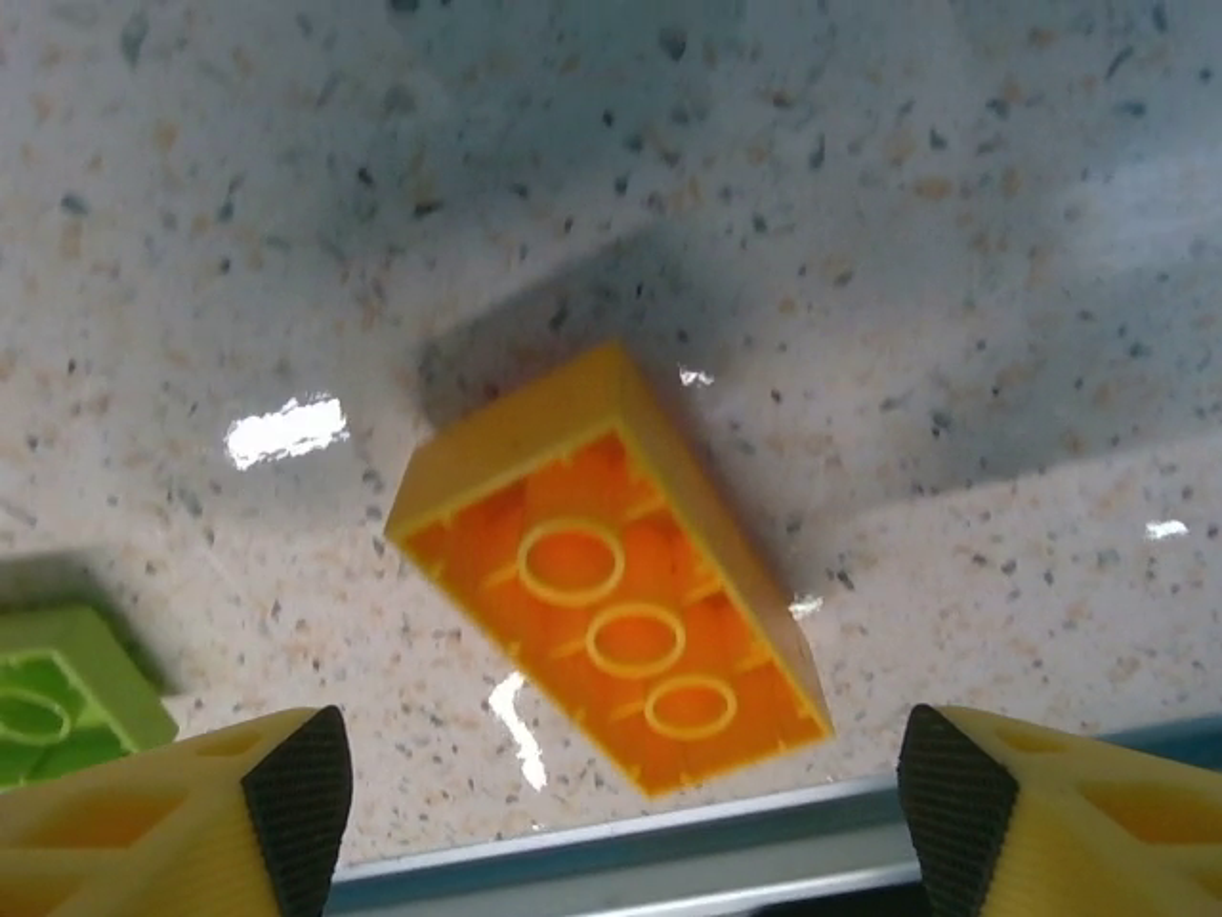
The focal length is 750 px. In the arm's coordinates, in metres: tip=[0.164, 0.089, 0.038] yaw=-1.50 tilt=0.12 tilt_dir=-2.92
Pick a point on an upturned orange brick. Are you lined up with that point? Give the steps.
Upturned orange brick: at (621, 602)
Spot straight below the gripper: (622, 680)
Offset right in the image ≈ 0.000 m
Offset up in the image ≈ 0.014 m
Image right, in the arm's axes = (cos(yaw), sin(yaw)) = (cos(-1.50), sin(-1.50)) = (0.071, -0.997)
Image up, in the arm's axes = (-sin(yaw), cos(yaw)) = (0.997, 0.071)
Move = offset right × image right + offset up × image up = 0.000 × (0.071, -0.997) + 0.014 × (0.997, 0.071) = (0.014, 0.001) m
Target = tip + move = (0.164, 0.089) + (0.014, 0.001) = (0.178, 0.090) m
Distance to move = √(0.014² + 0.001²) = 0.014 m
Lined up (within 0.02 m)? 0.014 < 0.02, so yes
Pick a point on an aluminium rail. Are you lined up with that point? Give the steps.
Aluminium rail: at (631, 870)
Spot straight below the gripper: (622, 680)
Offset right in the image ≈ 0.003 m
Offset up in the image ≈ -0.113 m
Image right, in the arm's axes = (cos(yaw), sin(yaw)) = (cos(-1.50), sin(-1.50)) = (0.071, -0.997)
Image up, in the arm's axes = (-sin(yaw), cos(yaw)) = (0.997, 0.071)
Move = offset right × image right + offset up × image up = 0.003 × (0.071, -0.997) + (-0.113) × (0.997, 0.071) = (-0.112, -0.011) m
Target = tip + move = (0.164, 0.089) + (-0.112, -0.011) = (0.052, 0.078) m
Distance to move = √((-0.112)² + (-0.011)²) = 0.113 m
Lined up (within 0.02 m)? 0.113 ≥ 0.02, so no
